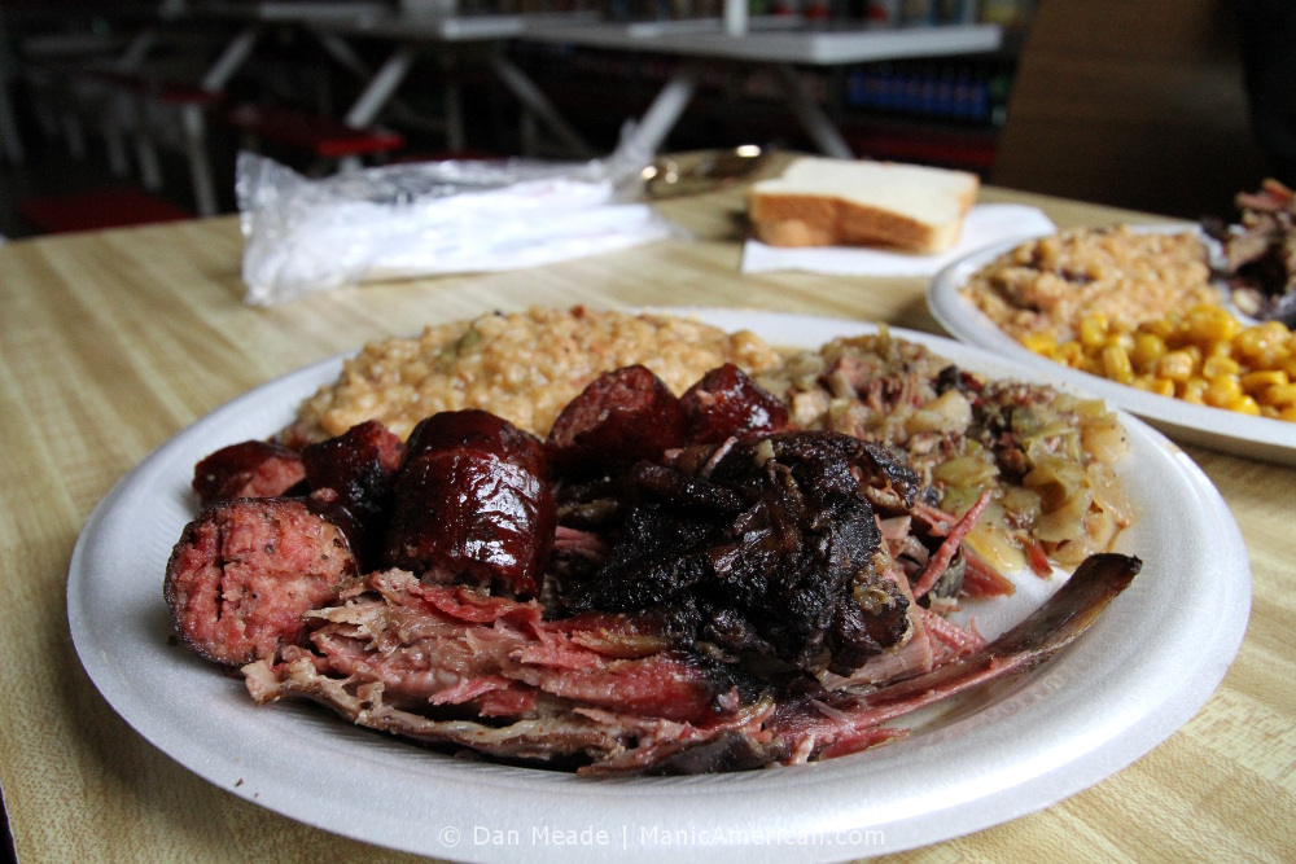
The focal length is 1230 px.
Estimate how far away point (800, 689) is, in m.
0.267
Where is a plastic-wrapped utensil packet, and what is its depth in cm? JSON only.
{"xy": [430, 222], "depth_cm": 51.2}
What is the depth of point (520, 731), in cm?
25.4
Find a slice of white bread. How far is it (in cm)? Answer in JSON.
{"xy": [862, 204], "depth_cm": 52.0}
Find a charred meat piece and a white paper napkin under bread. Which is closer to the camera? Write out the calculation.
Charred meat piece: pixel (955, 675), depth ~ 26.9 cm
White paper napkin under bread: pixel (896, 261), depth ~ 51.2 cm
Depths: 26.9 < 51.2
Closer: charred meat piece
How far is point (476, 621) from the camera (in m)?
0.264
